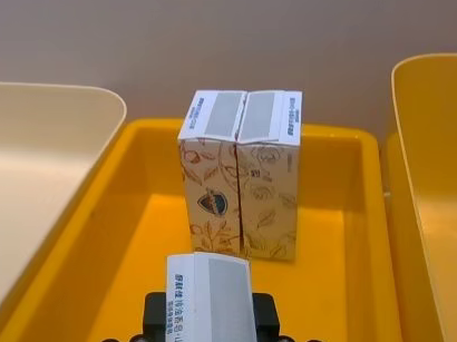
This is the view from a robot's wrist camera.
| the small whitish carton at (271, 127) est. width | 0.034 meters |
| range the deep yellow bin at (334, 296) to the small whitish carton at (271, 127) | 0.119 meters |
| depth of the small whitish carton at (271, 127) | 0.251 meters |
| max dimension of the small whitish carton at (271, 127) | 0.112 meters |
